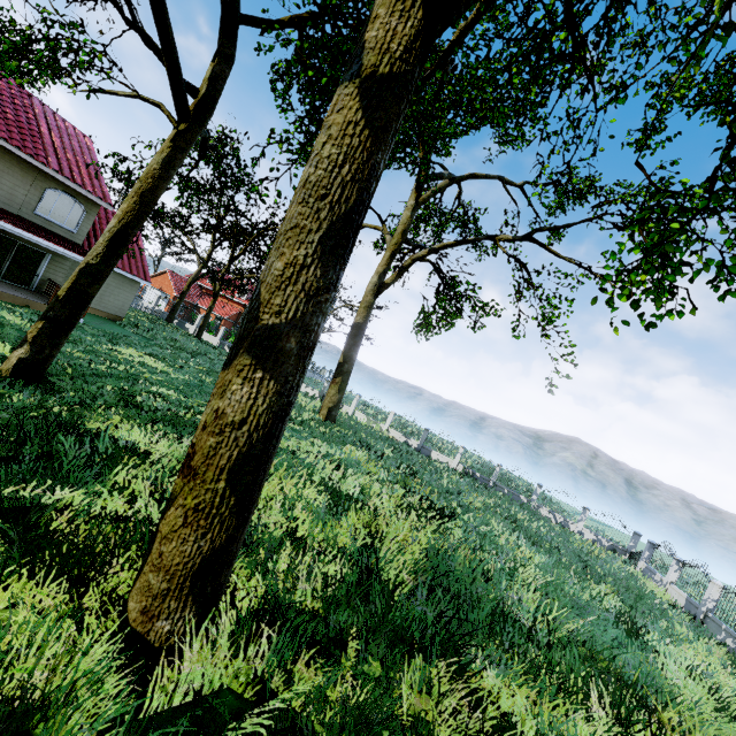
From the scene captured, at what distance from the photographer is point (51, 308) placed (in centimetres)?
907

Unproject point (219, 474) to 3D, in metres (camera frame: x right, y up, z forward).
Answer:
(-1.52, -1.09, 3.76)

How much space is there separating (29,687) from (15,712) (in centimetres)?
26

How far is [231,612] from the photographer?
4848 mm

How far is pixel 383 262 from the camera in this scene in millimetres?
23484

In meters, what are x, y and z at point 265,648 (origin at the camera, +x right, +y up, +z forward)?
(-1.22, -3.32, 4.36)

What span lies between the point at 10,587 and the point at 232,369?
301 cm

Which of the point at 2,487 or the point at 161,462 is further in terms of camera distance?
the point at 161,462

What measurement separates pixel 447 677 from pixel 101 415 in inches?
363

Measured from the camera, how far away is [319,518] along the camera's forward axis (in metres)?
8.84

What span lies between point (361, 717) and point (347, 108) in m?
6.40

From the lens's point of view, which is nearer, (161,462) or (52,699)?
(52,699)

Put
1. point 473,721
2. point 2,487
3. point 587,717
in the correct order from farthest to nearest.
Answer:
point 587,717, point 2,487, point 473,721

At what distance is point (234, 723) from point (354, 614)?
253 cm

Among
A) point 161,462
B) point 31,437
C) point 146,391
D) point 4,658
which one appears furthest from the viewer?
point 146,391

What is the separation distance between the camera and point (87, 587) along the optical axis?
442 cm

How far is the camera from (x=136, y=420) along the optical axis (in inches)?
379

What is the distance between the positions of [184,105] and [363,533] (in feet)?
39.3

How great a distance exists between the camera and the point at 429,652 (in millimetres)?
5914

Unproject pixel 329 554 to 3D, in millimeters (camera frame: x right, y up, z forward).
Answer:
(-751, -3642, 7172)

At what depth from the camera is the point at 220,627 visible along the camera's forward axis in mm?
4391

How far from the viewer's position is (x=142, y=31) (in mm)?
9555
